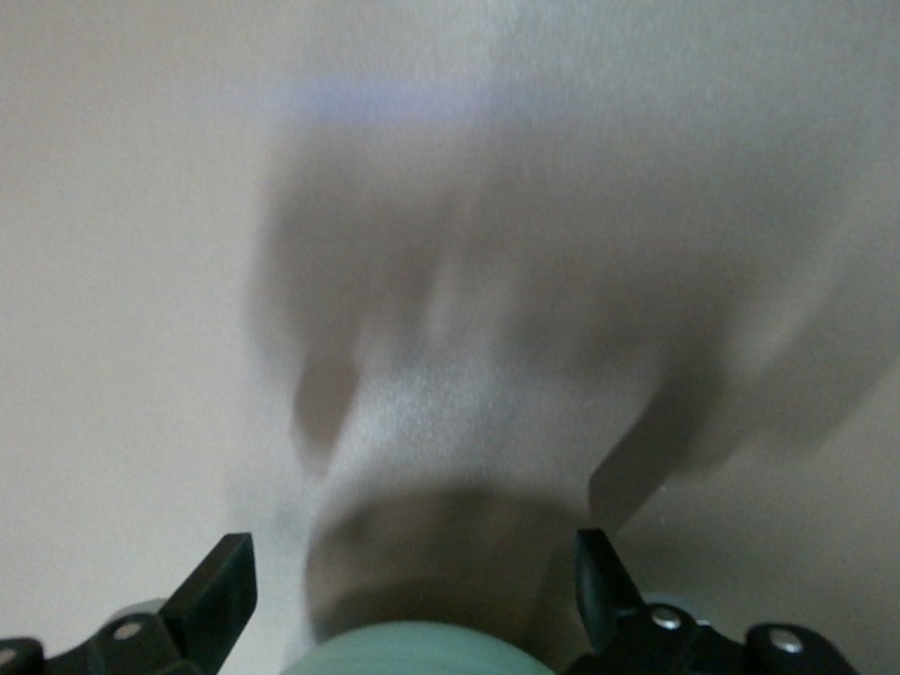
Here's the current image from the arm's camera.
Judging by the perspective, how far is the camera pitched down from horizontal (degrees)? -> roughly 64°
